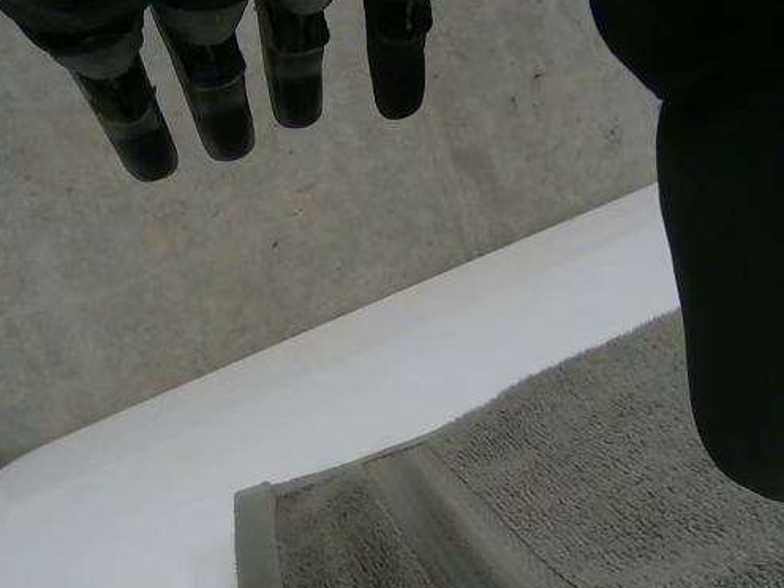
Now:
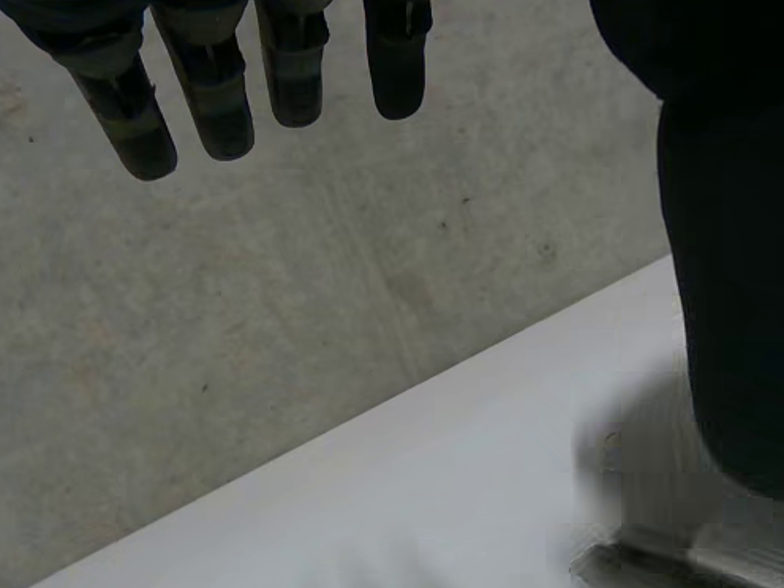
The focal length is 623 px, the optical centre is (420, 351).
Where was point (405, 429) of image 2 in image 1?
[467, 292]
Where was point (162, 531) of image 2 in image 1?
[233, 373]
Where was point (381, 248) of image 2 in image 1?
[450, 119]
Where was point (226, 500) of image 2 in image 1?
[293, 349]
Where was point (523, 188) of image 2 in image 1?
[596, 68]
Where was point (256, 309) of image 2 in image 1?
[327, 170]
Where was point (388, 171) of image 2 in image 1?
[463, 39]
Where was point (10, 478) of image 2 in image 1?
[96, 314]
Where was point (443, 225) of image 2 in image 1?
[512, 100]
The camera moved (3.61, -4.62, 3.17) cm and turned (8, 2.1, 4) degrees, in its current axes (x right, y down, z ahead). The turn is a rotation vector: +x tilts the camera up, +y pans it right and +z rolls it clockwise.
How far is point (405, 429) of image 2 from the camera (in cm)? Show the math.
Match in image 1: (467, 292)
Lens distortion: small
Corrected for the turn = (467, 292) rotated by (-8, -2.1, -4) degrees = (443, 377)
Disparity in y = 377 − 429 = -52 px
Pixels from centre = 377 − 351 = 26 px
Depth = (focal length × move down − pixels from centre × move ahead) / disparity = (623 × (-4.62) − 26 × 3.17) / (-52) = (-2878.26 − 82.42) / (-52) = -2960.68 / (-52) = 56.9 cm
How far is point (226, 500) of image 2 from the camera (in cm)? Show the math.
Match in image 1: (293, 349)
Lens distortion: small
Corrected for the turn = (293, 349) rotated by (-8, -2.1, -4) degrees = (271, 447)
Disparity in y = 447 − 500 = -53 px
Pixels from centre = 447 − 351 = 96 px
Depth = (focal length × move down − pixels from centre × move ahead) / disparity = (623 × (-4.62) − 96 × 3.17) / (-53) = (-2878.26 − 304.32) / (-53) = -3182.58 / (-53) = 60.0 cm
